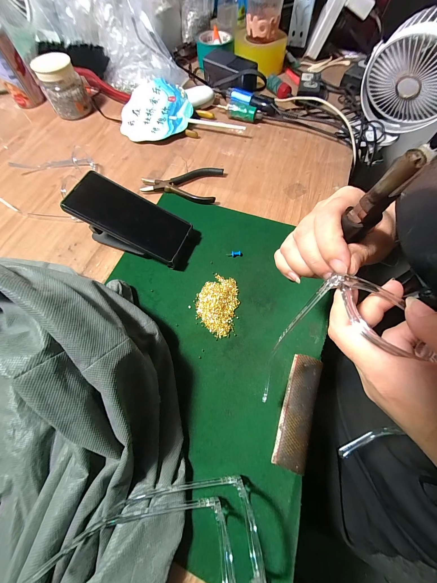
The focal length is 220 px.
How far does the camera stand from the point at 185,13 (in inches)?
22.10

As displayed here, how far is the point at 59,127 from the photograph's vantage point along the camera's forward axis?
0.49 meters

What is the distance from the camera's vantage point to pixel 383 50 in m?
0.35

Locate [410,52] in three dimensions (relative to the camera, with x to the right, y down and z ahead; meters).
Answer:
(0.289, -0.359, 0.331)

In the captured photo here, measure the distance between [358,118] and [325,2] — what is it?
342 millimetres

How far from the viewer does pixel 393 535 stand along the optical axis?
0.28 meters

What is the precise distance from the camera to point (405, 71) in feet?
1.16

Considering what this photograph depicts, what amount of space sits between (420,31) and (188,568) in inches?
27.75

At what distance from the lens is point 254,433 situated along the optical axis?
0.24 metres

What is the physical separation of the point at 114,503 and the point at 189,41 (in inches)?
36.55

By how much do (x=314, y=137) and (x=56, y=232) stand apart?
52.2 centimetres

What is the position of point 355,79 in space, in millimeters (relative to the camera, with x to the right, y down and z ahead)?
(308, -478, 496)

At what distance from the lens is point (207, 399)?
0.26 m

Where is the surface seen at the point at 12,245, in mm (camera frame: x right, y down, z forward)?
(-335, -74, 358)

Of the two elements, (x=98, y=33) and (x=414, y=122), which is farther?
(x=98, y=33)

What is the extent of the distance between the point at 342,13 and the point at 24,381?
87.8 cm

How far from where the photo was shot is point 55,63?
0.45 m

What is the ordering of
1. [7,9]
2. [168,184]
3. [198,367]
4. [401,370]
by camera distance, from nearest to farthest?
[401,370], [198,367], [168,184], [7,9]

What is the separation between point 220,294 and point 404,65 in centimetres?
46.8

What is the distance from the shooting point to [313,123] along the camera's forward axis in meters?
0.45

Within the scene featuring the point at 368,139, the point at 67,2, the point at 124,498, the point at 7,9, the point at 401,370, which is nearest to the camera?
the point at 401,370

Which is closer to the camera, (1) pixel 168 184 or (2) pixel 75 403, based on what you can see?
(2) pixel 75 403

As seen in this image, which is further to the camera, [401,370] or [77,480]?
[77,480]
